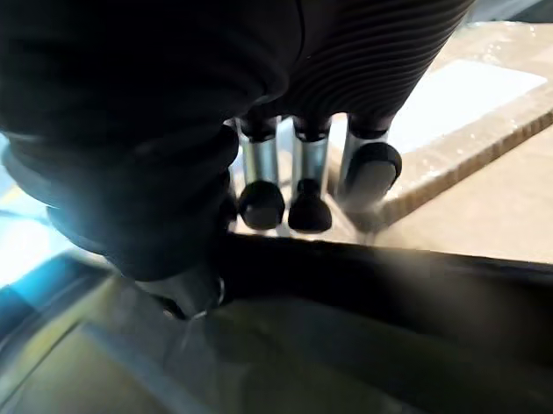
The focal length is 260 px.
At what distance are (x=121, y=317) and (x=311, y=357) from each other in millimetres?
109

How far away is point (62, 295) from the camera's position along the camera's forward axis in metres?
0.176

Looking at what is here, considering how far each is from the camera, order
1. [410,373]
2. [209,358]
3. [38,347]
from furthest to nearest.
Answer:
1. [38,347]
2. [209,358]
3. [410,373]

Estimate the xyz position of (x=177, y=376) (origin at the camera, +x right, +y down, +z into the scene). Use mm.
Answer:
(-43, 74, 111)

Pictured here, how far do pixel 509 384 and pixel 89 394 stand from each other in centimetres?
16.6

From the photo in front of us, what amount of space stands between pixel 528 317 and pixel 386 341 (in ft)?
0.139

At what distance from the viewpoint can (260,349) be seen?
0.349ft

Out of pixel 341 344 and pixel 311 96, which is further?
pixel 341 344

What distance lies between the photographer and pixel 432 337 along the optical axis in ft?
0.301

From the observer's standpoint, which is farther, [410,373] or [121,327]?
[121,327]

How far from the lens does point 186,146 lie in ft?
0.178

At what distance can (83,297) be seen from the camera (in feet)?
0.547

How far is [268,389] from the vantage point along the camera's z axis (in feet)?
0.319

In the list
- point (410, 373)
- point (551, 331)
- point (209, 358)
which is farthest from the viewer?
point (209, 358)

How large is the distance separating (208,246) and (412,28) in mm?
71

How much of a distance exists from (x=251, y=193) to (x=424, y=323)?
0.253 ft

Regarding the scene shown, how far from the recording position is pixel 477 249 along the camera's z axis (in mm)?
113

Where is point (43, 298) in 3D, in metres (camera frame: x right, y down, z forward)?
(-0.167, 0.066, 0.180)

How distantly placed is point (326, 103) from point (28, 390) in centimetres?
20.1

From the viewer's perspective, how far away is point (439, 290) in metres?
0.078

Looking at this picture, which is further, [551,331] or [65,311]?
[65,311]

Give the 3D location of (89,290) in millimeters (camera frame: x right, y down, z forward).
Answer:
(-125, 56, 170)

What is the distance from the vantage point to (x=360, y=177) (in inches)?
4.07
